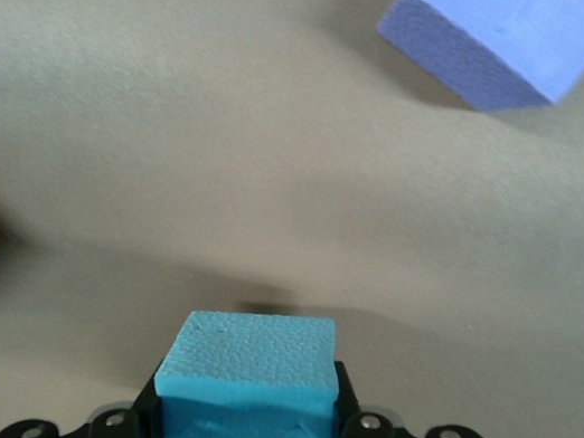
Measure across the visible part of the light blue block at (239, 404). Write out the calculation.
Physical span ≈ 5.0 cm
Edge pixels: (163, 402), (333, 407)
Apparent span = √((333 − 163)² + (407 − 402)²) = 170 px
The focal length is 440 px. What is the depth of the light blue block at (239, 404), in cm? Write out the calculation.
Distance = focal length × physical span ÷ apparent span = 440 × 5.0 ÷ 170 = 12.9 cm
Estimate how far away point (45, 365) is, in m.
0.225
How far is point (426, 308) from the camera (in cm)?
20.9
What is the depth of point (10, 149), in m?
0.202
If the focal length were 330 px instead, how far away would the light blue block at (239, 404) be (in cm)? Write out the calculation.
Distance = focal length × physical span ÷ apparent span = 330 × 5.0 ÷ 170 = 9.7 cm
